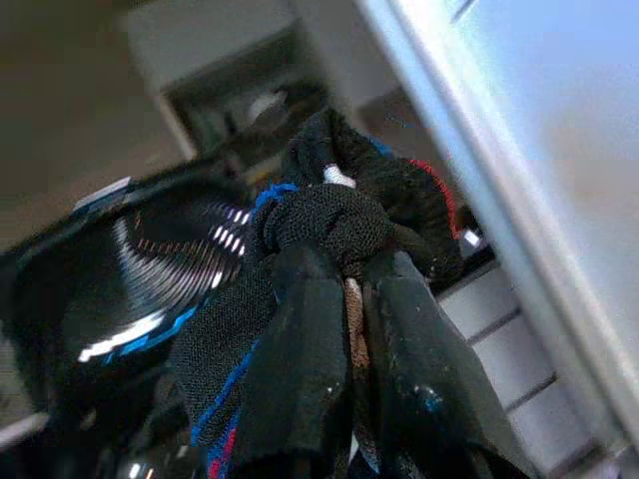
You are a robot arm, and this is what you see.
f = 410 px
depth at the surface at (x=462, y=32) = 0.246 m
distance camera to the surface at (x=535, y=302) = 0.287 m
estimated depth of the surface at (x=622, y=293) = 0.225 m
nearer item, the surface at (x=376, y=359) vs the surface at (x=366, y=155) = the surface at (x=376, y=359)
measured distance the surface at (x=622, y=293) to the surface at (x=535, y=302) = 0.065 m
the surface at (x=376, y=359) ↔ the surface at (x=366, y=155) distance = 0.078 m
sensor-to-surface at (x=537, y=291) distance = 0.281 m
